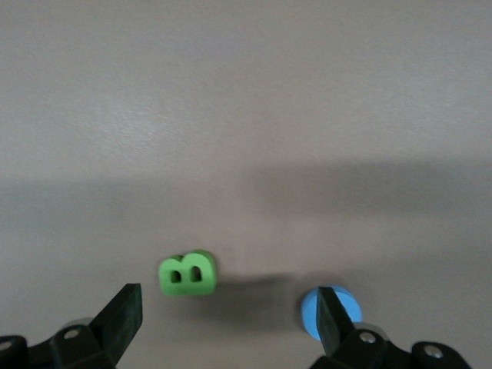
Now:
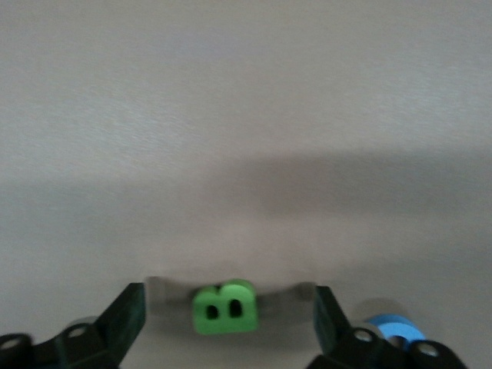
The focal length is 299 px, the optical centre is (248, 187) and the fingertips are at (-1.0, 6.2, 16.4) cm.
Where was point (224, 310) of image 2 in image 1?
[186, 275]
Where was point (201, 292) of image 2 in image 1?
[167, 259]
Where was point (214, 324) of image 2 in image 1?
[177, 287]
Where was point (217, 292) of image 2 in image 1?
[181, 259]
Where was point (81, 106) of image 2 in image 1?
[79, 103]
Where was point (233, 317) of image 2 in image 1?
[193, 282]
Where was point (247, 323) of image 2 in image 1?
[206, 286]
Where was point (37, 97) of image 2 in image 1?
[33, 89]
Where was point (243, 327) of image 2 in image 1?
[201, 290]
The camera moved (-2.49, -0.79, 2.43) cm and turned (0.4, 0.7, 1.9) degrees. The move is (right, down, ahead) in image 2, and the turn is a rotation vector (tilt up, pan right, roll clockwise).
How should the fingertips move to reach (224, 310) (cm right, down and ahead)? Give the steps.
In image 1: (186, 275)
Lens distortion: small
With the camera's turn undone = (186, 275) rotated by (-0.4, -0.7, -1.9) degrees = (185, 280)
Shift in x = 185 − 224 = -39 px
Pixels from centre = 185 − 248 = -63 px
Depth = (focal length × move right − pixels from centre × move ahead) / shift = (299 × (-2.49) − (-63) × 2.43) / (-39) = (-744.51 − (-153.09)) / (-39) = -591.42 / (-39) = 15.2 cm
Right of the camera = (x − centre x) × depth / focal length = (224 − 248) × 15.2 / 299 = -1.2 cm
Down from the camera = (y − centre y) × depth / focal length = (310 − 187) × 15.2 / 299 = 6.3 cm
From the fingertips = (right, down, depth) − fingertips = (-1.2, 6.3, 15.2) − (-1.0, 6.2, 16.4) = (-0.2, 0.1, -1.2) cm
Between the fingers? yes
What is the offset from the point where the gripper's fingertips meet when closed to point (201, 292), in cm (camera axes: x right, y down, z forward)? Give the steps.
In image 1: (167, 259)
Lens distortion: small
With the camera's turn undone = (167, 259) rotated by (-0.4, -0.7, -1.9) degrees = (165, 264)
Shift in x = 165 − 201 = -36 px
Pixels from centre = 165 − 248 = -83 px
Depth = (focal length × move right − pixels from centre × move ahead) / shift = (299 × (-2.49) − (-83) × 2.43) / (-36) = (-744.51 − (-201.69)) / (-36) = -542.82 / (-36) = 15.1 cm
Right of the camera = (x − centre x) × depth / focal length = (201 − 248) × 15.1 / 299 = -2.4 cm
Down from the camera = (y − centre y) × depth / focal length = (292 − 187) × 15.1 / 299 = 5.3 cm
From the fingertips = (right, down, depth) − fingertips = (-2.4, 5.3, 15.1) − (-1.0, 6.2, 16.4) = (-1.4, -0.9, -1.3) cm
Between the fingers? maybe
